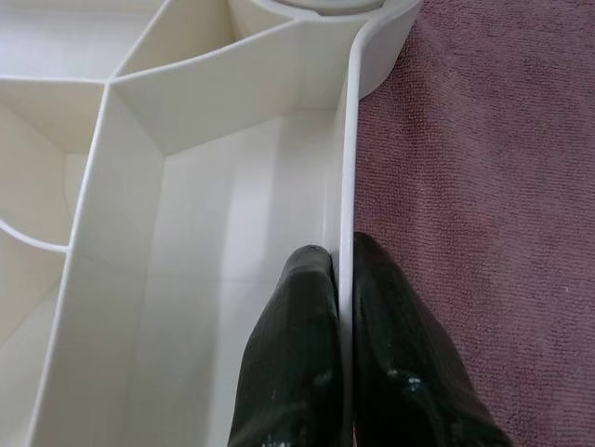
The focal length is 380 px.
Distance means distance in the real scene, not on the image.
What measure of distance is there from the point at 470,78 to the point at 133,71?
0.12 m

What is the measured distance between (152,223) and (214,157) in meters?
0.03

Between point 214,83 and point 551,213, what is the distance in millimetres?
121

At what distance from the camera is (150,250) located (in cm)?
12.9

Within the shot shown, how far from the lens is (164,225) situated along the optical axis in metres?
0.13

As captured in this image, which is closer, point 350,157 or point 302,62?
point 350,157

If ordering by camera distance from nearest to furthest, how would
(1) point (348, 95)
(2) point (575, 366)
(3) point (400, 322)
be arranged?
(3) point (400, 322), (1) point (348, 95), (2) point (575, 366)

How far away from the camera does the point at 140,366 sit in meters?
0.12

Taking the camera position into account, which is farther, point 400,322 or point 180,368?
point 180,368

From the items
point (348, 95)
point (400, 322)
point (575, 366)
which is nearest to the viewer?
point (400, 322)

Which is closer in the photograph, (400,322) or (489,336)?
(400,322)

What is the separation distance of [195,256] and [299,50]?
0.07m

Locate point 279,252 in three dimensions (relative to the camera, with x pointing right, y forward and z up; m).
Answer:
(-0.007, 0.121, -0.010)

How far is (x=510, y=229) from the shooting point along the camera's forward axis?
13.0 centimetres

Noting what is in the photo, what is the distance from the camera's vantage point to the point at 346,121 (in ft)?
0.28

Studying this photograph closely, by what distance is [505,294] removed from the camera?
0.12 m

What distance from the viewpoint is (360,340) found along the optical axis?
0.07 m

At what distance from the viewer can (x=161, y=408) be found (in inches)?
4.40

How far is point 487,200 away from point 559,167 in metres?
0.03

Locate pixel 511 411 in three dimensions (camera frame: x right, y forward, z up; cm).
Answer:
(6.4, 11.5, -5.7)

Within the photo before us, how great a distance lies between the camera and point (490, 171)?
134mm

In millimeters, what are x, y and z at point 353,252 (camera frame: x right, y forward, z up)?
(11, 76, -6)

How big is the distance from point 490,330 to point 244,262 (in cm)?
8.1
